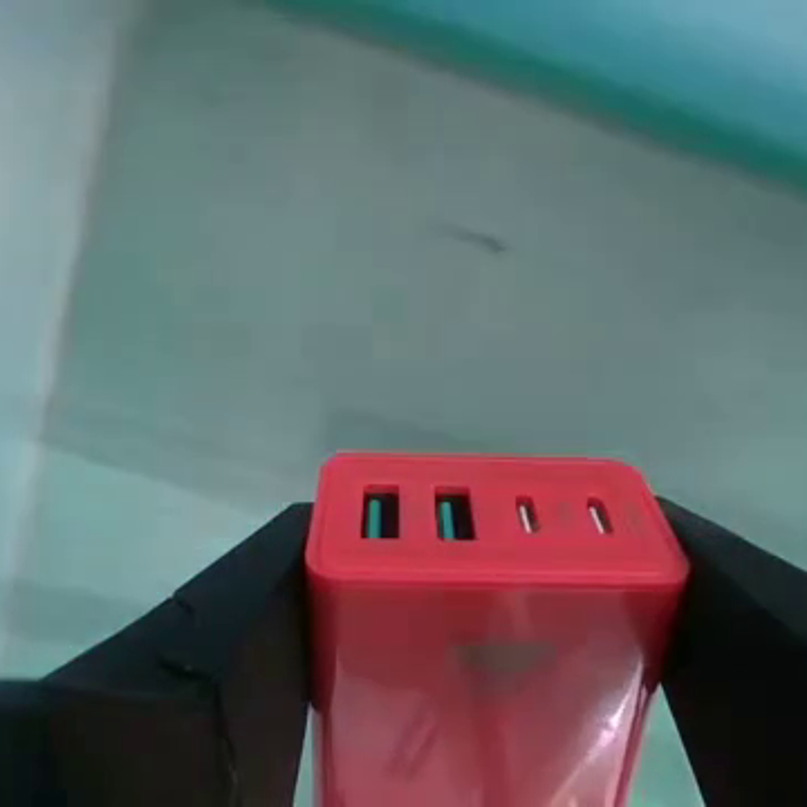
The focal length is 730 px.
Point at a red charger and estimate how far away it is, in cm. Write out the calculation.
Position in the image: (501, 563)
Edges: (312, 629), (669, 629)
Apparent size = 669 - 312 = 357 px
True size ≈ 4.1 cm
Depth = focal length · true size / apparent size = 730 · 4.1 / 357 = 8.4 cm
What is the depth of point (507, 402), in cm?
14.0
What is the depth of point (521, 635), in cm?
8.3
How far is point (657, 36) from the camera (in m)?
0.120
